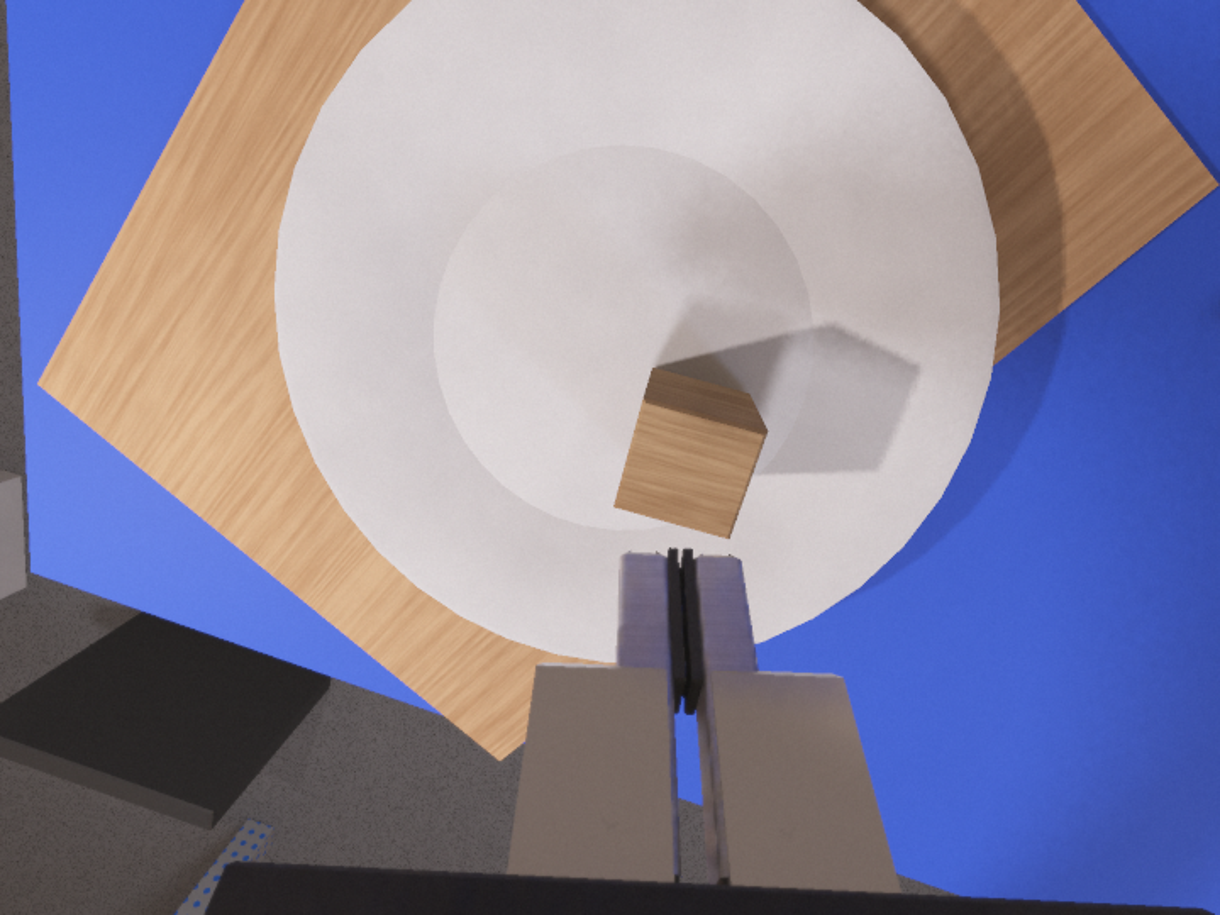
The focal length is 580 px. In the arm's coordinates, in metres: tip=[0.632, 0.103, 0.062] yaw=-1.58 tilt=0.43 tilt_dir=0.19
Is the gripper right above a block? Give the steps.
Block: pixel (692, 454)
Going straight down, the gripper lands at: (679, 457)
Offset right in the image ≈ 0.003 m
Offset up in the image ≈ 0.001 m
Image right, in the arm's axes = (cos(yaw), sin(yaw)) = (cos(-1.58), sin(-1.58)) = (-0.009, -1.000)
Image up, in the arm's axes = (-sin(yaw), cos(yaw)) = (1.000, -0.009)
Move = offset right × image right + offset up × image up = 0.003 × (-0.009, -1.000) + 0.001 × (1.000, -0.009) = (0.001, -0.003) m
New position = tip + move = (0.632, 0.103) + (0.001, -0.003) = (0.633, 0.100) m
Length of the move = √(0.001² + (-0.003)²) = 0.003 m
Lined up (within 0.02 m)? 0.003 < 0.02, so yes
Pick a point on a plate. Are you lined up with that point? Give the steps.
Plate: pixel (619, 253)
Going straight down, the gripper lands at: (679, 457)
Offset right in the image ≈ -0.022 m
Offset up in the image ≈ 0.052 m
Image right, in the arm's axes = (cos(yaw), sin(yaw)) = (cos(-1.58), sin(-1.58)) = (-0.009, -1.000)
Image up, in the arm's axes = (-sin(yaw), cos(yaw)) = (1.000, -0.009)
Move = offset right × image right + offset up × image up = -0.022 × (-0.009, -1.000) + 0.052 × (1.000, -0.009) = (0.052, 0.022) m
New position = tip + move = (0.632, 0.103) + (0.052, 0.022) = (0.684, 0.125) m
Length of the move = √(0.052² + 0.022²) = 0.056 m
Lined up (within 0.02 m)? 0.056 ≥ 0.02, so no
